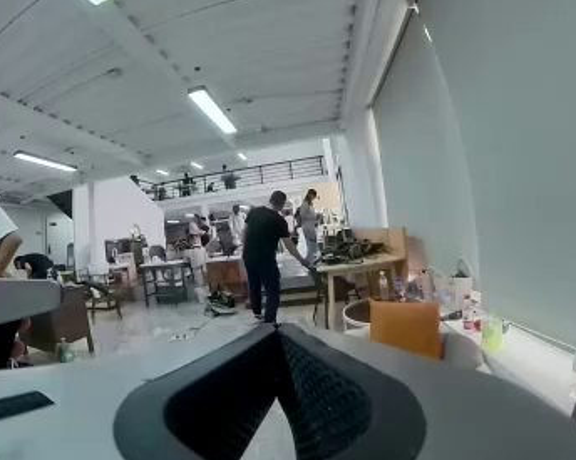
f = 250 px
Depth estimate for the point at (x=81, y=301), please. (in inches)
85.2
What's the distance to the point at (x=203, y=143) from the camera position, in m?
4.111
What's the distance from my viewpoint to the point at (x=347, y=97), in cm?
292.5
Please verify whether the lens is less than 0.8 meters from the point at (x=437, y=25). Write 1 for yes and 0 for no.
0
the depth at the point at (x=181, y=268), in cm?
428.4
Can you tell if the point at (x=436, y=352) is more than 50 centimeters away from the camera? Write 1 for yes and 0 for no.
1
